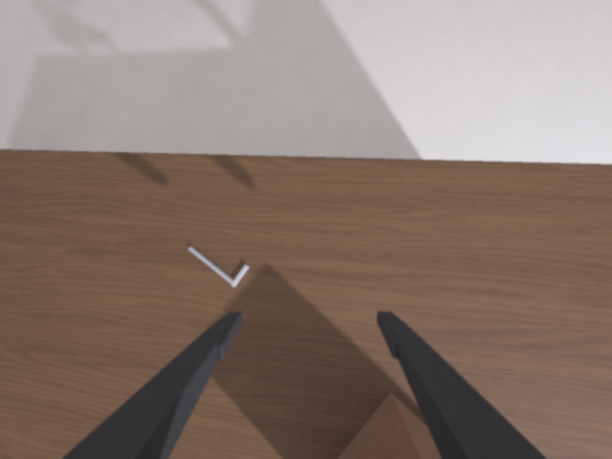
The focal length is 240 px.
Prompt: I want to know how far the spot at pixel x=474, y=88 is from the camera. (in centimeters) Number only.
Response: 114.1

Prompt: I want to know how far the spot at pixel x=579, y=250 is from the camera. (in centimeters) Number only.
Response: 20.1

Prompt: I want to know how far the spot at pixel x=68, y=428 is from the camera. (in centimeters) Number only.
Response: 22.7

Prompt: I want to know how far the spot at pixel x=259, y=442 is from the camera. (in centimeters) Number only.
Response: 20.5

